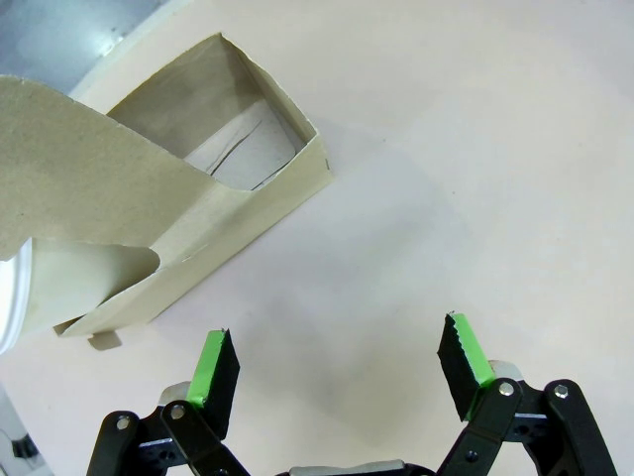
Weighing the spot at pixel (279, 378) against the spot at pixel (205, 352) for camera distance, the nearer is the spot at pixel (205, 352).
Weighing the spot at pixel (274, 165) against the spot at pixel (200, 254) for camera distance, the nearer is the spot at pixel (200, 254).
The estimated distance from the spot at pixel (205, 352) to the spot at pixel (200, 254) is 10 centimeters.
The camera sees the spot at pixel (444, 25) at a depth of 24 centimeters.
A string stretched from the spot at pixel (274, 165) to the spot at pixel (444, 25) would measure 18 centimeters.
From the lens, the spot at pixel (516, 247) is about 22 centimeters away.
